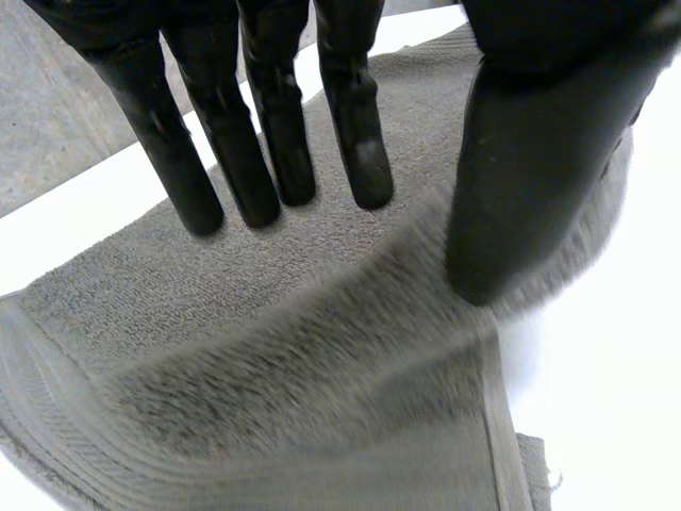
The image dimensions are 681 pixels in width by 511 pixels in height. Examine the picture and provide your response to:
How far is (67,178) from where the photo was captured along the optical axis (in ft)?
1.89

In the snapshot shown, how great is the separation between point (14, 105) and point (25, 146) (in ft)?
0.16

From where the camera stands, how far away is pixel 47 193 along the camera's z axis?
0.56 meters

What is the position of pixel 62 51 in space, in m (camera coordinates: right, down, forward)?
(-0.367, -0.273, 0.544)

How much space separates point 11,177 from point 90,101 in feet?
0.48

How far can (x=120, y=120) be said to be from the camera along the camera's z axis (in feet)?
2.02

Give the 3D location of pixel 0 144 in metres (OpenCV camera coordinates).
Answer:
(-0.422, -0.142, 0.512)

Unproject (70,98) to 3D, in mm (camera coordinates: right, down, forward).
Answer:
(-367, -218, 561)

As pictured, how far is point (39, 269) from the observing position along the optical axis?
0.41 m

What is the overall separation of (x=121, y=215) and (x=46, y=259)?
8.3cm

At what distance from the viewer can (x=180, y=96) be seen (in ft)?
2.23

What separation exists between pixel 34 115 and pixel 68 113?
40 millimetres

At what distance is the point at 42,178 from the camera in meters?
0.55

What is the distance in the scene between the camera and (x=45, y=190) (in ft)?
1.82

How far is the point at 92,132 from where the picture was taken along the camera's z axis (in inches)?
23.21

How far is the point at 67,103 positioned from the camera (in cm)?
55.9

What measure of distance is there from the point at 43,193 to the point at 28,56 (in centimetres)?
16.9
